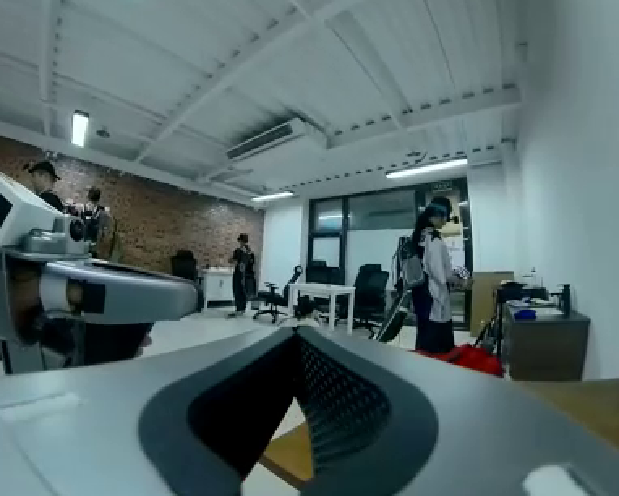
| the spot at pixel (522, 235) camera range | 2.8 metres. |
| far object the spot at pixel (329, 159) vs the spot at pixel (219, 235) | The spot at pixel (219, 235). |
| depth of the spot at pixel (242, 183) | 5.3 metres. |
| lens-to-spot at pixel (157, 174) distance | 4.3 metres. |
